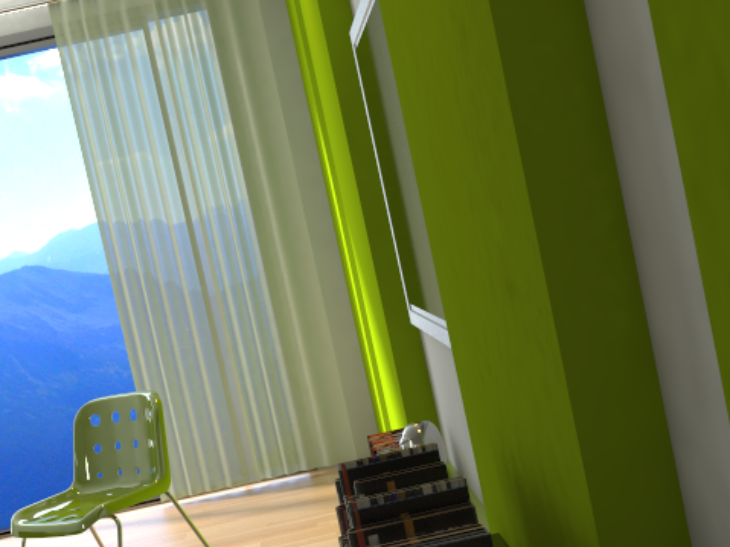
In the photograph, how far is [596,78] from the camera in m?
1.51

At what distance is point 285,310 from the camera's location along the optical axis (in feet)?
22.3

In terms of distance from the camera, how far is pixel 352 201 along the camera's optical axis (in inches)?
189

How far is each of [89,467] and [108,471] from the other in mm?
85

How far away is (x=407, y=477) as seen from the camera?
2.06 meters

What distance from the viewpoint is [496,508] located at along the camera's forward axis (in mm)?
2442

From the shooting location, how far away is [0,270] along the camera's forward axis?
1285cm

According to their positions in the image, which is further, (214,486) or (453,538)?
(214,486)

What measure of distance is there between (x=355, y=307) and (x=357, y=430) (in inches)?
33.8

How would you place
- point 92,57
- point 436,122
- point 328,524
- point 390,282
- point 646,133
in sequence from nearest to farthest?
point 646,133, point 436,122, point 390,282, point 328,524, point 92,57

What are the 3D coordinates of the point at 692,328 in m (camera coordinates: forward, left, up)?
(1.35, -0.32, -0.05)

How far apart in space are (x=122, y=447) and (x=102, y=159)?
2.16 meters

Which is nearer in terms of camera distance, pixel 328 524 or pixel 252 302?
pixel 328 524

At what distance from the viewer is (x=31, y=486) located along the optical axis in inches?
508

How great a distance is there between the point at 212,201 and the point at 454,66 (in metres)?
4.95

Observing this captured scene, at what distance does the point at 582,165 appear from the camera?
1.51 metres

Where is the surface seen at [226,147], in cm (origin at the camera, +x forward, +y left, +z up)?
(674, 69, 63)

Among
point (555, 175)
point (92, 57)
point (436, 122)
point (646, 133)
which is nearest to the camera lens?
point (646, 133)

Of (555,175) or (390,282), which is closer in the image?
(555,175)

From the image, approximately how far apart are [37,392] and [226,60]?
7016 mm

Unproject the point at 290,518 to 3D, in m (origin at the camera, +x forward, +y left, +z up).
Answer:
(5.82, 0.32, -1.07)

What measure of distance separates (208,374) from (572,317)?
5.32m

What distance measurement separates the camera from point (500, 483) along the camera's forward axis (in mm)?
2301
